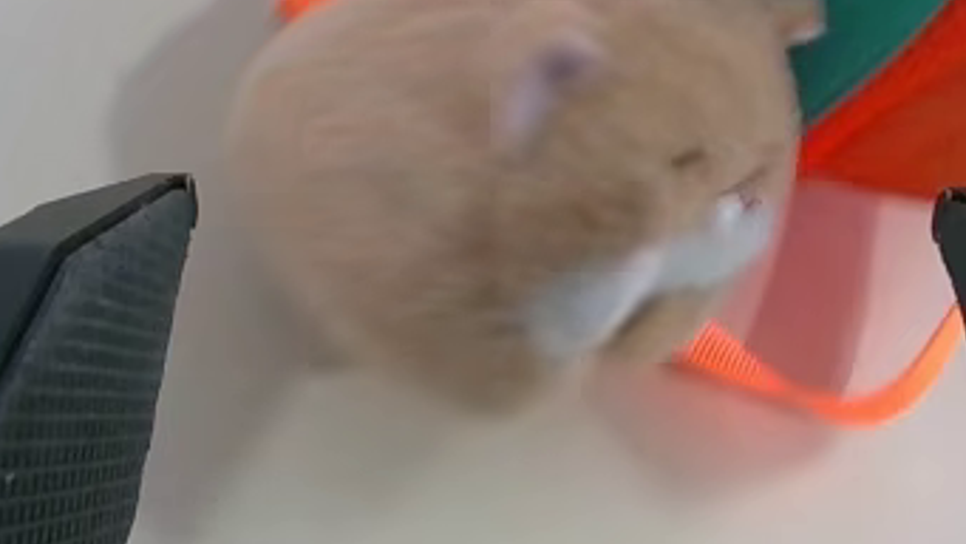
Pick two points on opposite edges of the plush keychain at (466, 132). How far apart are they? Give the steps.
Real size ≈ 6.6 cm
Endpoints: (262, 55), (769, 246)
Size in pixels = sqrt((769 - 262)^2 + (246 - 55)^2) = 542 px
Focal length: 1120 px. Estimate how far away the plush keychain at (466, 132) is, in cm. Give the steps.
Depth = focal length * real size / size in pixels = 1120 * 6.6 / 542 = 13.6 cm
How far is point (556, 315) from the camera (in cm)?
12.4
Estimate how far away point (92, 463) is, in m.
0.079
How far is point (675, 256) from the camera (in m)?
0.126
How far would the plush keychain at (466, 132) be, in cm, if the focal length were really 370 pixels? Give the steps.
Depth = focal length * real size / size in pixels = 370 * 6.6 / 542 = 4.5 cm
